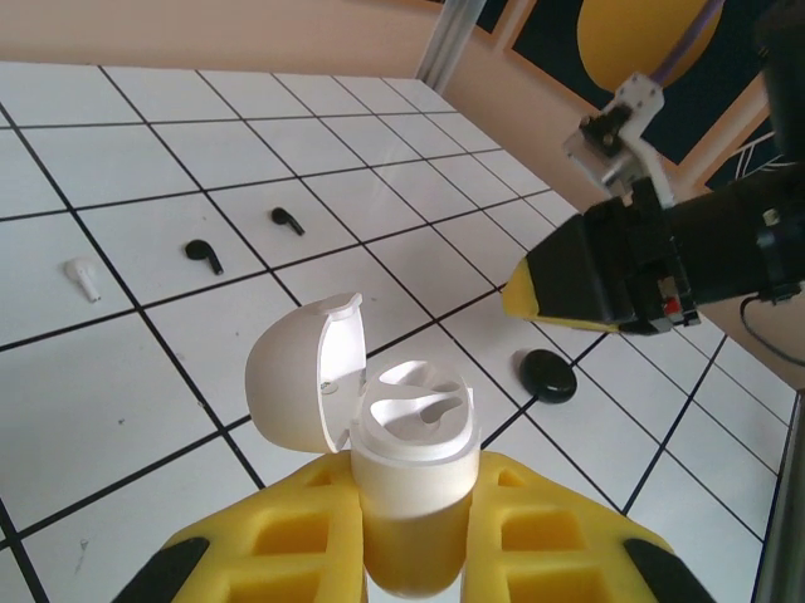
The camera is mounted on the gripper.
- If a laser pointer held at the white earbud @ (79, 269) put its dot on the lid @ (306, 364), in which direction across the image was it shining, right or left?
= right
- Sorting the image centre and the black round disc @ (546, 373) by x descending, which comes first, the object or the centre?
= the object
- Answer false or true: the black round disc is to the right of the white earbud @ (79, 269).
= true
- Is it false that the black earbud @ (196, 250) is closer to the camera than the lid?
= yes
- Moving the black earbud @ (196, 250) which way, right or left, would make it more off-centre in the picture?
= left
